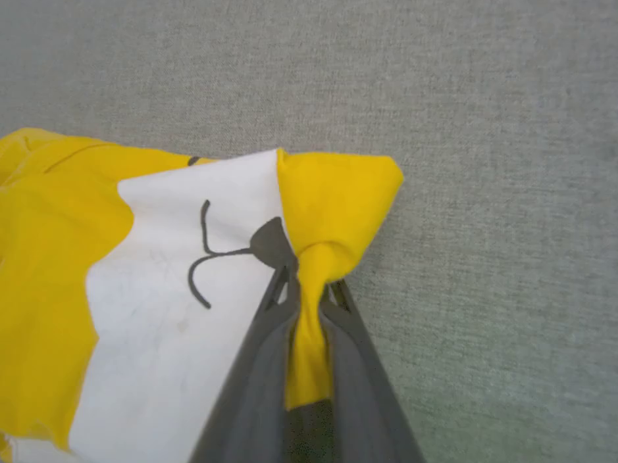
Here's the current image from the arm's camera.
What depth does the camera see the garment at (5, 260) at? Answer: 0.123 meters
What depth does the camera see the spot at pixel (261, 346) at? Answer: 0.067 meters
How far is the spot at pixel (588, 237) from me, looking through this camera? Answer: 0.098 meters
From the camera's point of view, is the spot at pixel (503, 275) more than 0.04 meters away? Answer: yes
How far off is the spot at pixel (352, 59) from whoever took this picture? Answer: 0.132 meters
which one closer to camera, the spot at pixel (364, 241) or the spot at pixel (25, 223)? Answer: the spot at pixel (364, 241)
